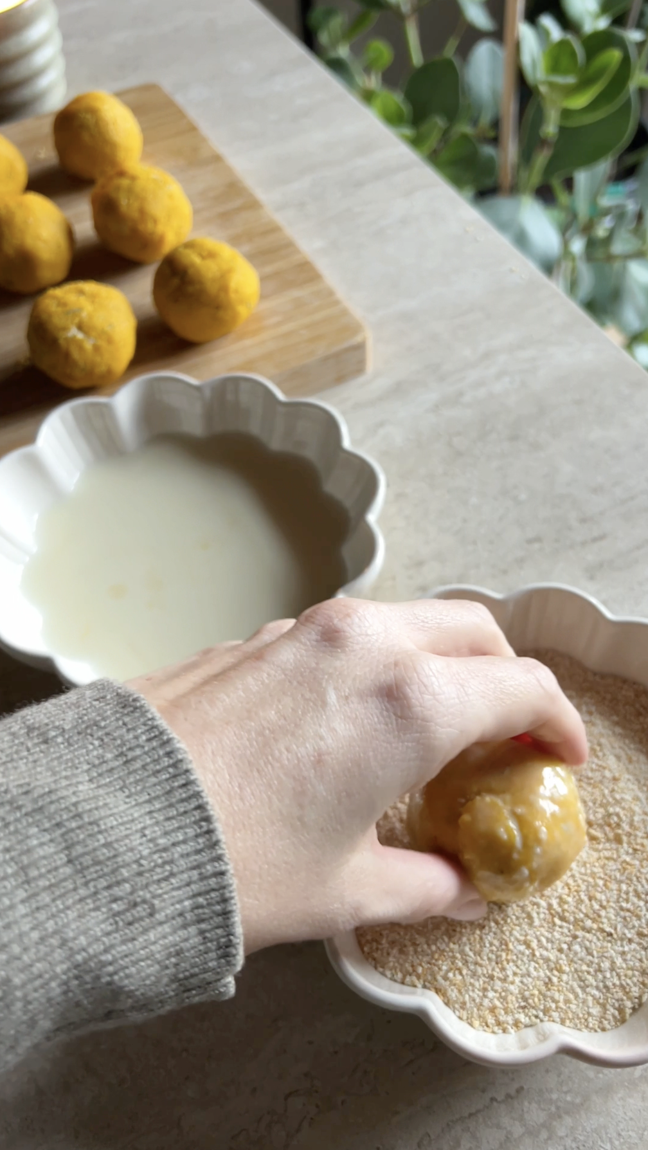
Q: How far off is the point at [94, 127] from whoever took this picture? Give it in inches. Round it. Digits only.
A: 22
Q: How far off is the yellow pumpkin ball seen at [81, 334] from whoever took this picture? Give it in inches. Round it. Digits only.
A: 19
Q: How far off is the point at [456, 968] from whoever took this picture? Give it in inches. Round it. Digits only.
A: 14
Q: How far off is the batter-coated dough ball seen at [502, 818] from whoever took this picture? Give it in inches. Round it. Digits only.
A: 14
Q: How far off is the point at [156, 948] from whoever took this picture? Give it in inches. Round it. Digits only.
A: 12
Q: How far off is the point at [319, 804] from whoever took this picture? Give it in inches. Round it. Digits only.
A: 13
